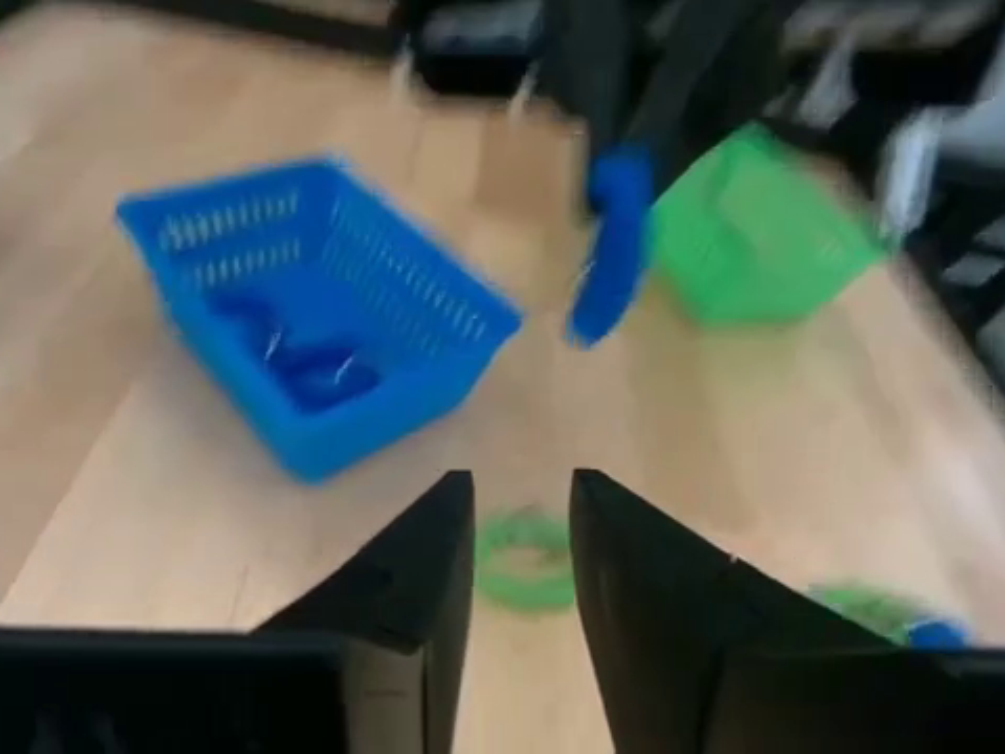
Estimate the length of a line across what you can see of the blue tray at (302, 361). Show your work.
True size ≈ 15.6 cm
Opposite edges: (231, 178), (426, 422)
Size in pixels = √((426 − 231)² + (422 − 178)²) = 312 px
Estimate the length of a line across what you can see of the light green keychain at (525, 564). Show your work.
True size ≈ 4.5 cm
Opposite edges: (525, 507), (525, 612)
Size in pixels = 612 − 507 = 105 px
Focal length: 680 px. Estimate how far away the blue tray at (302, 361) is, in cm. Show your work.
Depth = focal length × true size ÷ size in pixels = 680 × 15.6 ÷ 312 = 34.0 cm
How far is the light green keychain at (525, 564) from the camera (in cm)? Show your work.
Depth = focal length × true size ÷ size in pixels = 680 × 4.5 ÷ 105 = 29.1 cm
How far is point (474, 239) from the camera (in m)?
0.447
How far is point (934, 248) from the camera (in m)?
0.687
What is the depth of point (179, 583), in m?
0.250
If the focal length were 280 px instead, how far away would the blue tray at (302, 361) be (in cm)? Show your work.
Depth = focal length × true size ÷ size in pixels = 280 × 15.6 ÷ 312 = 14.0 cm
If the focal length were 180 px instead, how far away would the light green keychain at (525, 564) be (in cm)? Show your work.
Depth = focal length × true size ÷ size in pixels = 180 × 4.5 ÷ 105 = 7.7 cm
